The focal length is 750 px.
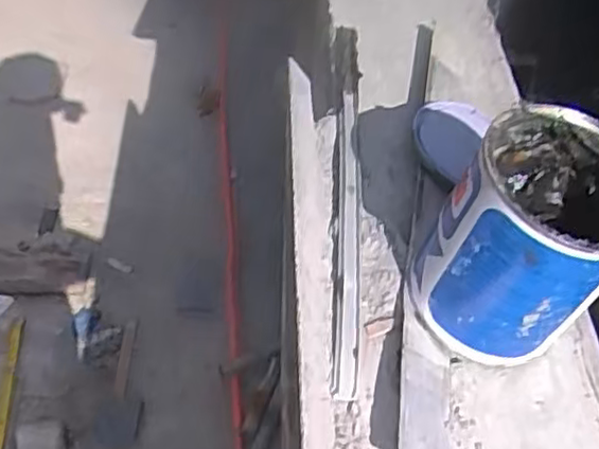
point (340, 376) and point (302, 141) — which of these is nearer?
point (340, 376)

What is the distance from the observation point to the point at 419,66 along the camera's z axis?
0.608 metres

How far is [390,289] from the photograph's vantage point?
46.4 centimetres

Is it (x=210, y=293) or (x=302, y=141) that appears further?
(x=210, y=293)

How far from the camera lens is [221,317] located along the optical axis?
1736 mm

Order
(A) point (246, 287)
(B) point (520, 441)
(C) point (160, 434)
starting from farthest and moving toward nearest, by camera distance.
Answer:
(A) point (246, 287) > (C) point (160, 434) > (B) point (520, 441)

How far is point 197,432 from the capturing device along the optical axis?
5.063 ft

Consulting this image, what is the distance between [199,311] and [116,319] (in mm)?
195

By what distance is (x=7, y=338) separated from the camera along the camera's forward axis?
1.674m

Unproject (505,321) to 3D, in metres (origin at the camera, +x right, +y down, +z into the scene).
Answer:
(0.113, 0.054, 0.407)

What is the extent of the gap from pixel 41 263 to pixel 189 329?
416mm

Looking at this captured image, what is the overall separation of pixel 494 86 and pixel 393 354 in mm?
277

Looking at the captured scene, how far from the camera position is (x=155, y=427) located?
5.163ft

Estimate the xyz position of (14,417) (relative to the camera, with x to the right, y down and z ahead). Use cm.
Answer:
(-60.4, 41.0, 160.9)

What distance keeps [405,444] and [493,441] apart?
0.064 m

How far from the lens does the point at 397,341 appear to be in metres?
0.447

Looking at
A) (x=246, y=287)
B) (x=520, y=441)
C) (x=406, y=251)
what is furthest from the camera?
(x=246, y=287)

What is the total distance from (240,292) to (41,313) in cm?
45.9

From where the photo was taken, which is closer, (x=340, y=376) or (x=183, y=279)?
(x=340, y=376)

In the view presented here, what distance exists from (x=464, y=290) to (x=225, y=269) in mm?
1392

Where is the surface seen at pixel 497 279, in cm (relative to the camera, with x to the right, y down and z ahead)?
(10.5, 2.9, 39.0)

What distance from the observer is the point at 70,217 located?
1.939 m

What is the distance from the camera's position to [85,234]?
6.250ft
